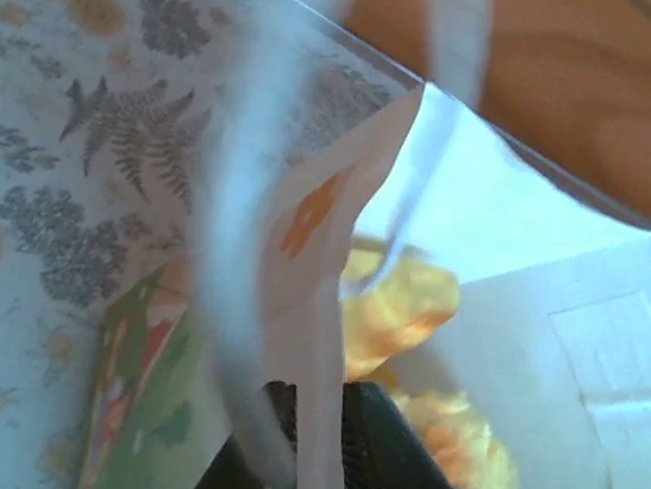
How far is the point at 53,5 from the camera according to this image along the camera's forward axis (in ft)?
1.335

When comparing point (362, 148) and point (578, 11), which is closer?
point (362, 148)

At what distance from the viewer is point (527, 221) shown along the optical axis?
0.212m

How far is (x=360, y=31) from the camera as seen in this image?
59.6 centimetres

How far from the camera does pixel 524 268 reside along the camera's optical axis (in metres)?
0.242

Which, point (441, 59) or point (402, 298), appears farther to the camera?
point (441, 59)

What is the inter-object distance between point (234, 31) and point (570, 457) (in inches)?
15.60

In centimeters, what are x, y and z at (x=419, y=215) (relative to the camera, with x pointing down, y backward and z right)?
(-1.0, -20.2, 3.1)

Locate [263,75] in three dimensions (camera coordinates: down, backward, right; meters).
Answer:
(-0.140, -0.493, -0.051)

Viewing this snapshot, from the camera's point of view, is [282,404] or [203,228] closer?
[282,404]

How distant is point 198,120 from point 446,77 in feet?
1.000

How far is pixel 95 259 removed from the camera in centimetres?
36.9

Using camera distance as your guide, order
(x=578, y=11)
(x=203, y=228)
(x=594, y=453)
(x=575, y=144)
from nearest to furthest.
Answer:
(x=594, y=453)
(x=203, y=228)
(x=578, y=11)
(x=575, y=144)

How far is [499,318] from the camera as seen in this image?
0.251 meters

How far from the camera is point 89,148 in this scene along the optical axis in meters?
0.390

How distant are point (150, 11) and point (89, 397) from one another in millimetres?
285

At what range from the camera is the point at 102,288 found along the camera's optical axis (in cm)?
36.6

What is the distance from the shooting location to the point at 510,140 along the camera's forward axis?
67.5 cm

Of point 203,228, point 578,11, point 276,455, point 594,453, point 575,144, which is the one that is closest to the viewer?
point 276,455

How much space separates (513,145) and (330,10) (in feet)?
0.853

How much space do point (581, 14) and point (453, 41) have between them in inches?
4.64

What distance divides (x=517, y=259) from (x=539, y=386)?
53mm

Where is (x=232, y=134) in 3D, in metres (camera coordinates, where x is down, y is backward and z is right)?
(-0.084, -0.457, -0.071)
